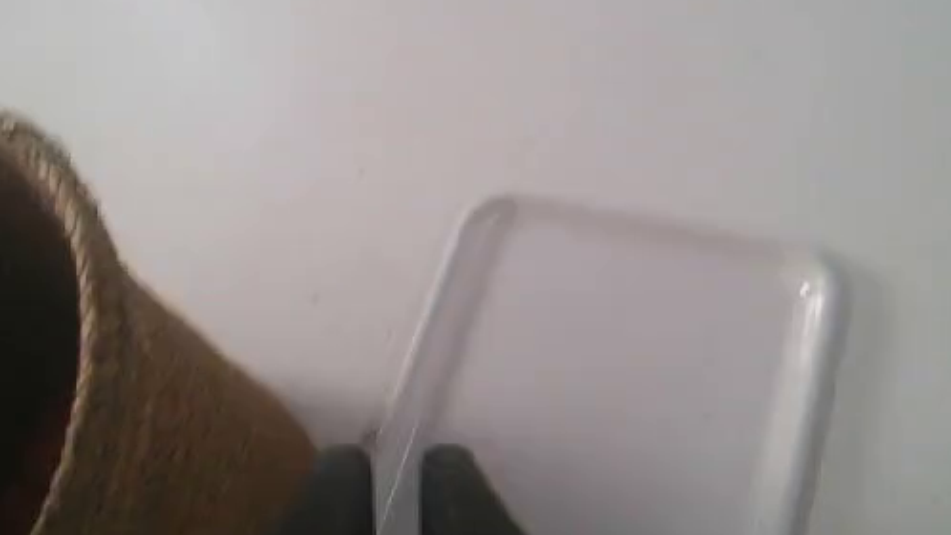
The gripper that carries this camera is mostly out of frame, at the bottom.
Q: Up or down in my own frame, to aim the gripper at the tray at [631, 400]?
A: down
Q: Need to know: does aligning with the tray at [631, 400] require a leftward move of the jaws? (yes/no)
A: No.
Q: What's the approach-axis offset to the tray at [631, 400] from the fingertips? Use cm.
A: 31.9
